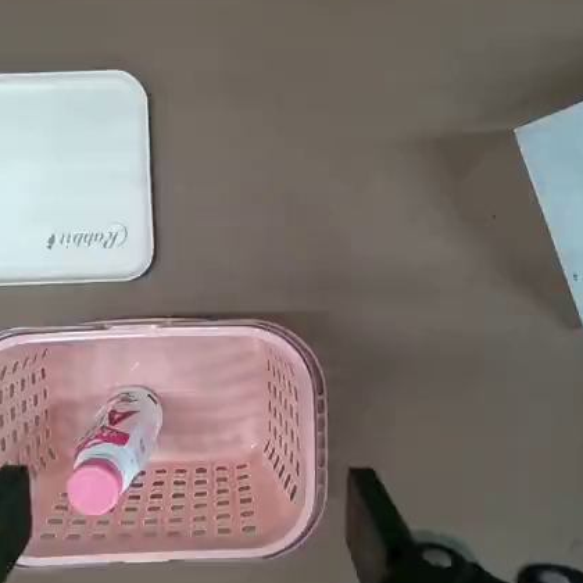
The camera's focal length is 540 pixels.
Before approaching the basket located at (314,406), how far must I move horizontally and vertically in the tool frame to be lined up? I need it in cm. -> 7.8 to the right, then 6.7 down
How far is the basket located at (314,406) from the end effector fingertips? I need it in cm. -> 28.6
